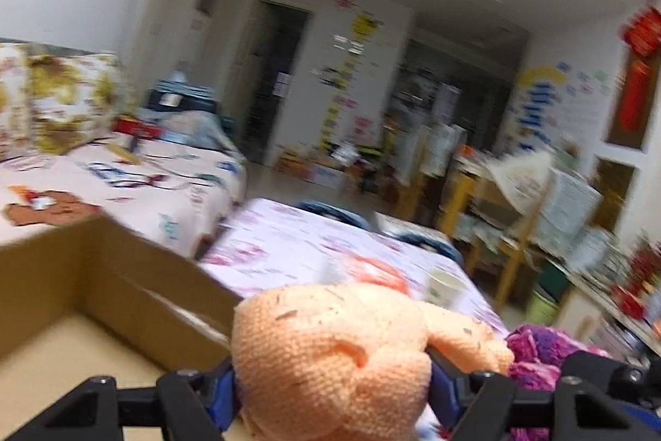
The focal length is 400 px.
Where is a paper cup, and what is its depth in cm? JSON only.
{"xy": [443, 286], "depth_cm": 55.9}
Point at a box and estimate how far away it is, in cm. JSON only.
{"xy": [14, 325], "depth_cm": 20.2}
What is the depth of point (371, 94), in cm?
355.2
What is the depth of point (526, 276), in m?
1.924
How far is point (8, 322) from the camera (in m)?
0.194
